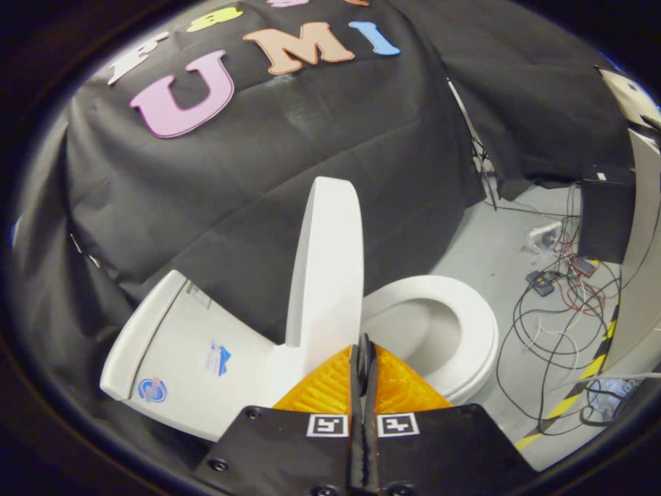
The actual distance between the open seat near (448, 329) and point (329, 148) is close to 62 cm.
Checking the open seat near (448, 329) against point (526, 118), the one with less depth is the open seat near (448, 329).
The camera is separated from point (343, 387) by 9 cm.
